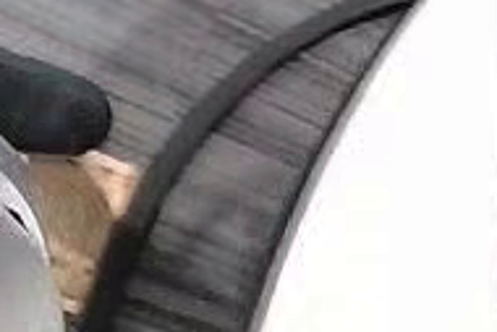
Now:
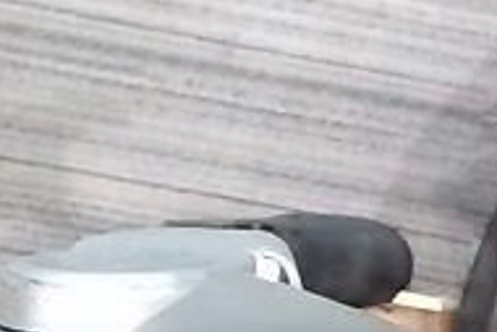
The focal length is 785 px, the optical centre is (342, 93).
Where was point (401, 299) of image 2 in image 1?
[90, 156]
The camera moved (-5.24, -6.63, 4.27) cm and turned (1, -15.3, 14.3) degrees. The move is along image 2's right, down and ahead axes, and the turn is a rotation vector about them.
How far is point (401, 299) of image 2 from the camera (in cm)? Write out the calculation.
In image 1: (90, 156)
Lens distortion: small
Corrected for the turn = (90, 156) rotated by (-1, 15.3, -14.3) degrees = (329, 199)
Shift in y = 199 − 299 = -100 px
Pixels from centre = 199 − 93 = 106 px
Depth = (focal length × move down − pixels from centre × move ahead) ÷ shift = (785 × (-6.63) − 106 × 4.27) ÷ (-100) = (-5204.55 − 452.62) ÷ (-100) = -5657.17 ÷ (-100) = 56.6 cm
